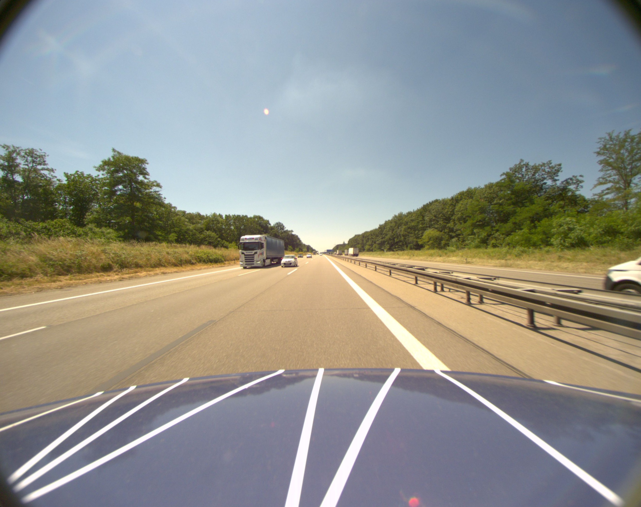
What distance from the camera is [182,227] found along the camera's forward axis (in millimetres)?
56800

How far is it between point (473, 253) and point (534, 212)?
630 inches

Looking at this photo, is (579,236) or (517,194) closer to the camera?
(579,236)

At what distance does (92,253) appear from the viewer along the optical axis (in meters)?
16.7

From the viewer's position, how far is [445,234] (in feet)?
220

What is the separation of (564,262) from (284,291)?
96.6 ft

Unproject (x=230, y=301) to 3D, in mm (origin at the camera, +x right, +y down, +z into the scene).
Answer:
(-3310, 1639, 8182)

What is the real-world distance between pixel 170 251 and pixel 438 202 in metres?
79.2

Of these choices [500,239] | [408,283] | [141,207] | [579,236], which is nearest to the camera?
[408,283]

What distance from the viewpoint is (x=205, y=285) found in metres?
12.8

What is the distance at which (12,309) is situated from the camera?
26.0ft

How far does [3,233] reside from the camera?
20.9 meters

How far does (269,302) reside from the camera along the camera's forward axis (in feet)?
25.6

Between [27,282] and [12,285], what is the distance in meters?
0.77

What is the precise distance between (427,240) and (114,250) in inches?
2896

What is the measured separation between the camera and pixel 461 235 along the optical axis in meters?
59.6

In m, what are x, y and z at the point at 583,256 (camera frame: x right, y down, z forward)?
(25.64, 0.02, 22.06)

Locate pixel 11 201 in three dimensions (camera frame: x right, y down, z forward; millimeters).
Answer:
(-56193, -9752, 40693)

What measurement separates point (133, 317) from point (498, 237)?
56665 mm

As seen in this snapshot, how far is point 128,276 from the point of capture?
16.7 metres

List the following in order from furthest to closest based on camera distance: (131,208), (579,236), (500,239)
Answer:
(500,239) > (131,208) > (579,236)

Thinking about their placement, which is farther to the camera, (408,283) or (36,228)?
(36,228)

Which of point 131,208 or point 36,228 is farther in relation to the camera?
point 131,208
